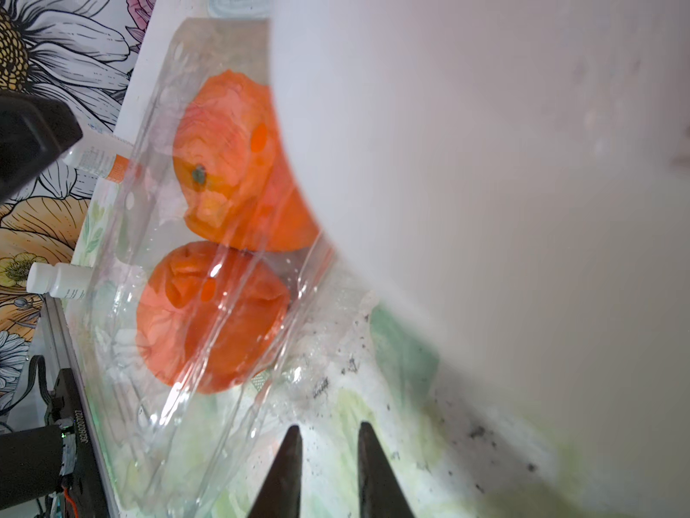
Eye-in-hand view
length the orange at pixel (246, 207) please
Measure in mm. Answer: 83
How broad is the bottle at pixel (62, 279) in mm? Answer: 34
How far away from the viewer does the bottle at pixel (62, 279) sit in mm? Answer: 299
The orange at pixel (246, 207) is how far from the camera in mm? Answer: 131
